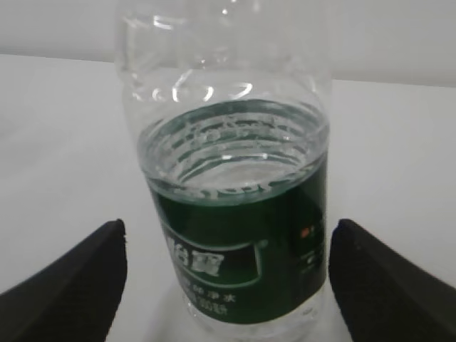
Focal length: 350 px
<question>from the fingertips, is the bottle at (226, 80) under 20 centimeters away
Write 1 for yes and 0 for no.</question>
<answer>0</answer>
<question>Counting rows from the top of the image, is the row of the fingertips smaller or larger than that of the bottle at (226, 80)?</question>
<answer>larger</answer>
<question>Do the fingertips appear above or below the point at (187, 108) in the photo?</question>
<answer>below</answer>
